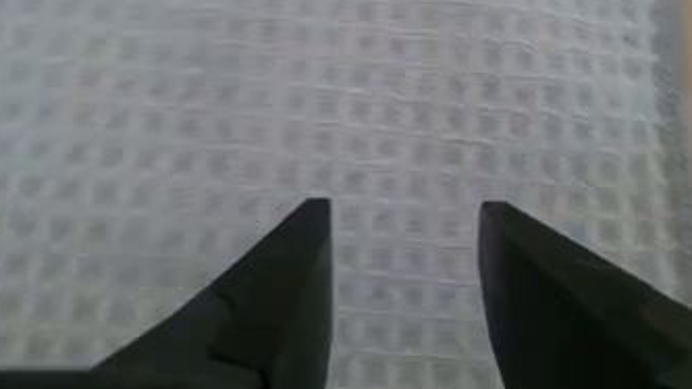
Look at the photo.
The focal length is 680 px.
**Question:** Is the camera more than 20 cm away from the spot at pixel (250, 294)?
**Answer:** Nope.

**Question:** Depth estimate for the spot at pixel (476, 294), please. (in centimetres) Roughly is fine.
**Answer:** 14 cm.

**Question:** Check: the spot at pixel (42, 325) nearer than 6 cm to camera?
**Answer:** Nope.

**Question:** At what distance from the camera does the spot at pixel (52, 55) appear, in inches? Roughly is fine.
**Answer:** 5 in.

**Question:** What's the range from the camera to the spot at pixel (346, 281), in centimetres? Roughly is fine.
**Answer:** 14 cm.

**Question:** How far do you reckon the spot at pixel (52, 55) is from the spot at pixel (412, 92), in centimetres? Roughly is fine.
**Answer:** 7 cm.

